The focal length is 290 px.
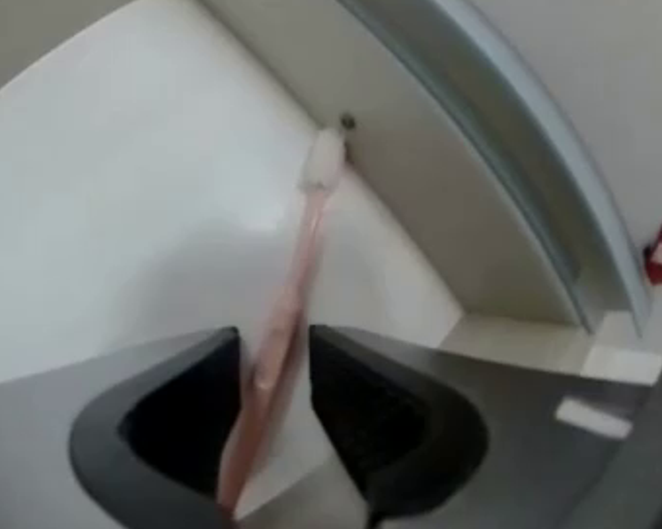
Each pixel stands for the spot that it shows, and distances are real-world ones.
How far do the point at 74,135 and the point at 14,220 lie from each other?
4.4cm

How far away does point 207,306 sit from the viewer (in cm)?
10.3

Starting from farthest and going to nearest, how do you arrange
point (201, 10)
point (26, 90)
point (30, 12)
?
point (201, 10), point (26, 90), point (30, 12)

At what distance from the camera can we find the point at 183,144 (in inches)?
3.87

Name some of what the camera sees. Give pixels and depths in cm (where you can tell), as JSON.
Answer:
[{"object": "pink toothbrush", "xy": [312, 207]}, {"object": "open drawer", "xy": [67, 218], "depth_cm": 8.3}]

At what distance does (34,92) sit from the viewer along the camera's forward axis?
2.83 inches

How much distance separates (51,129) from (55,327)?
8.3 cm

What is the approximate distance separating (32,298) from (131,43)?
120mm

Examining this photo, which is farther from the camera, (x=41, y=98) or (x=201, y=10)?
(x=201, y=10)

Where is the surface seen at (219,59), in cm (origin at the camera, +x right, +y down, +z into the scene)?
(-4.8, -9.1, 10.2)

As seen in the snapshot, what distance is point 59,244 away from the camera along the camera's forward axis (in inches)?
3.24

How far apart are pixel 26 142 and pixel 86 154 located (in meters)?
0.032

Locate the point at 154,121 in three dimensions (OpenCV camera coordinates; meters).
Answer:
(-0.070, -0.055, 0.093)

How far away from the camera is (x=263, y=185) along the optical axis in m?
0.110

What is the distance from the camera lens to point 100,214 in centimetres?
8.7

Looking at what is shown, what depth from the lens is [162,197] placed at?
9.6 centimetres

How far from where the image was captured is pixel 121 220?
91mm

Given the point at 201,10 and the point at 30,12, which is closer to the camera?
the point at 30,12
